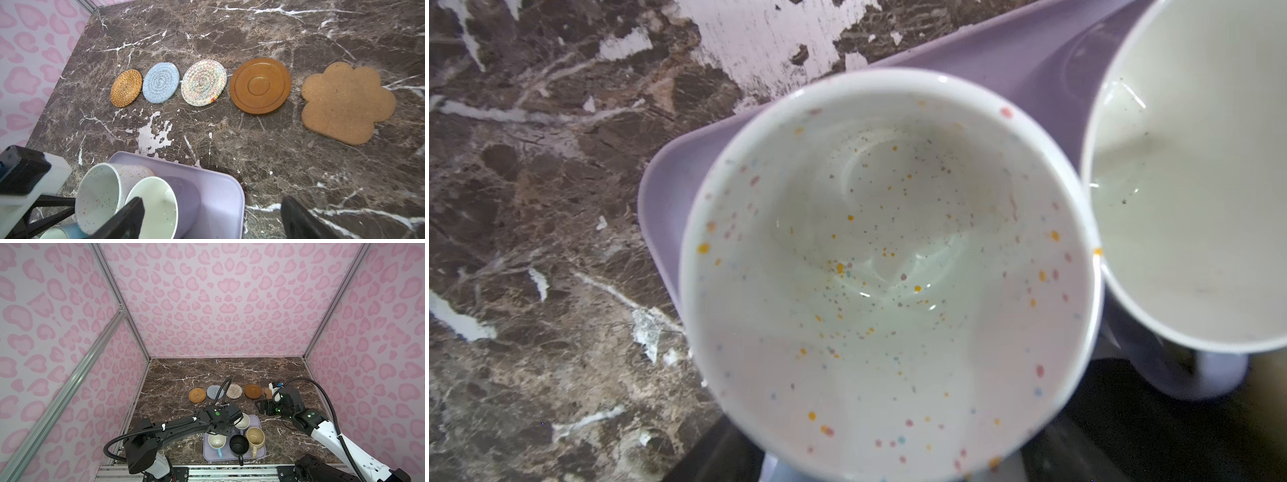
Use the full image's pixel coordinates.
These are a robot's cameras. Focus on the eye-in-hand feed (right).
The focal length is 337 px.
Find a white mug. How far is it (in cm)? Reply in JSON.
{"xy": [890, 278], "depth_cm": 14.9}
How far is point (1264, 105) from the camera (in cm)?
10.3
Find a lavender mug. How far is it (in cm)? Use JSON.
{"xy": [1234, 147], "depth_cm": 11.6}
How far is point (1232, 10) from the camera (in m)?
0.09
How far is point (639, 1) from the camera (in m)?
0.15
